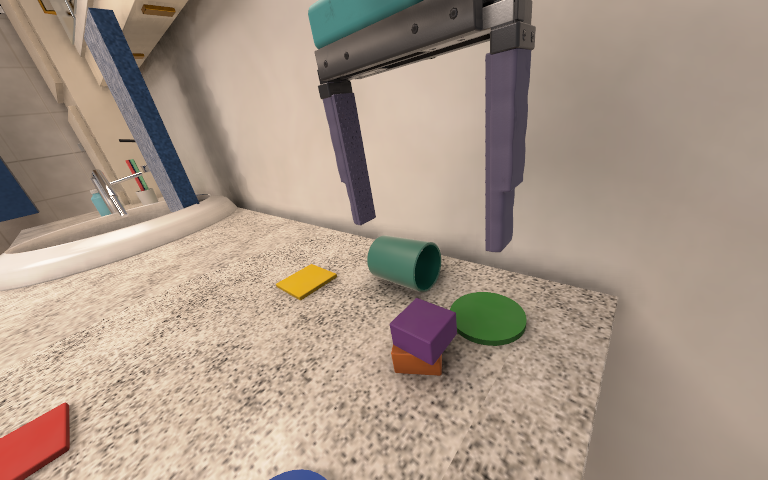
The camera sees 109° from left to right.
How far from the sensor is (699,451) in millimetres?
389

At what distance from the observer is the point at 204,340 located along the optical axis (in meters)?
0.396

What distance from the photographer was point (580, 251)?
385mm

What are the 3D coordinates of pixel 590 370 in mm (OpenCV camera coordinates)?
(199, 126, 266)

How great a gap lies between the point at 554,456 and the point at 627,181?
0.986 ft

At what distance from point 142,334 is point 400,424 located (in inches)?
17.09

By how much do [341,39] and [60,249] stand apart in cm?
98.1

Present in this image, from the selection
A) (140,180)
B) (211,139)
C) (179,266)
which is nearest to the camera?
(179,266)

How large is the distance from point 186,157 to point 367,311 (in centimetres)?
151.0

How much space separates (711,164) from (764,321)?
0.182 metres

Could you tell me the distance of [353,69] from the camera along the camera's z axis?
19.5 cm

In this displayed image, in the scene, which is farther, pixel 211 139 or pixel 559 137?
pixel 211 139

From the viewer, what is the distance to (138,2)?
2.293ft

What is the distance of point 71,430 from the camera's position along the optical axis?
29.5 cm

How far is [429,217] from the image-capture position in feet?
1.756

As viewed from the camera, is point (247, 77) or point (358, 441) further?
point (247, 77)

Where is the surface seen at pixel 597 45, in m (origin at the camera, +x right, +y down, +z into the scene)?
(0.226, -0.206, 0.293)

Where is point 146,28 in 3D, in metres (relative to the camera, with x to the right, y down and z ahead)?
(-0.733, -0.653, 0.852)

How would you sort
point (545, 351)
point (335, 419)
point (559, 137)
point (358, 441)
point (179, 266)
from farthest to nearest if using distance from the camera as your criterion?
point (179, 266)
point (559, 137)
point (545, 351)
point (335, 419)
point (358, 441)

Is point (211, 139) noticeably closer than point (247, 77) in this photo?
No

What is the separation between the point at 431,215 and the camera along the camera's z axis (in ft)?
1.739

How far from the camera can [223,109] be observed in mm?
922

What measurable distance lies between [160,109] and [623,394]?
1967 millimetres
